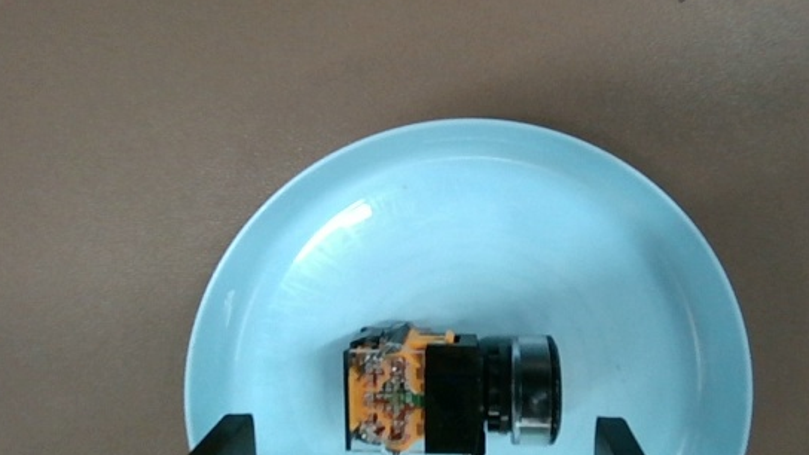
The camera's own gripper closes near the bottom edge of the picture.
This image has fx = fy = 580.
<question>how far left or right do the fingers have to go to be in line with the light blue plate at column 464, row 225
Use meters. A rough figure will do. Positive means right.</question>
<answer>+0.01</answer>
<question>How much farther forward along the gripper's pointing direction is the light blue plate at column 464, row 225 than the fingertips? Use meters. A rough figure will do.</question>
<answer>0.04</answer>
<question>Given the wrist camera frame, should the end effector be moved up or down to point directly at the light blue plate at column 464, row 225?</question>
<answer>up</answer>
